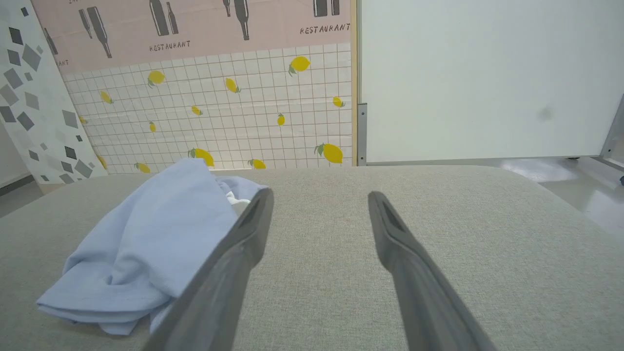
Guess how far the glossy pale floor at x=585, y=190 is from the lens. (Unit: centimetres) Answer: 100.8 centimetres.
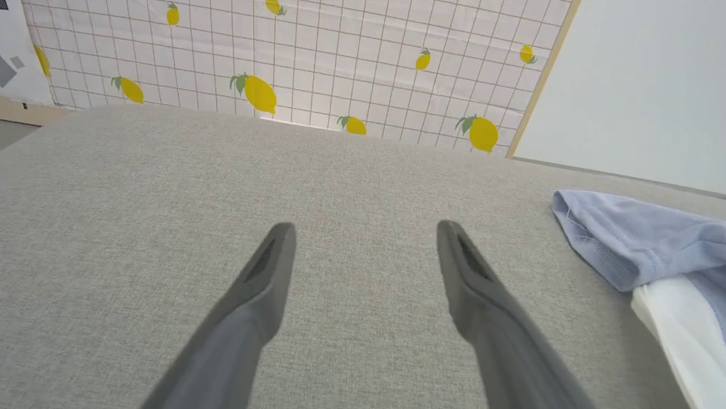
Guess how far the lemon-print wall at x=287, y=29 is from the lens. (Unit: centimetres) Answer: 81.3 centimetres.
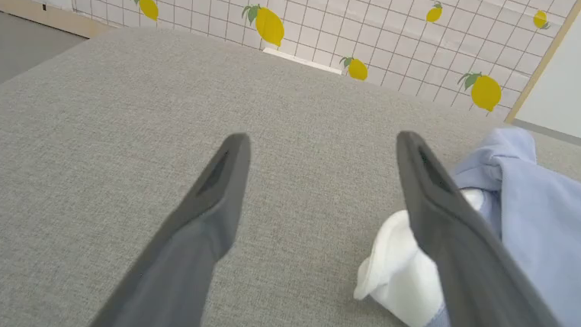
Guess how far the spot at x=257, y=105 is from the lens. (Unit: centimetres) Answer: 36.7 centimetres.
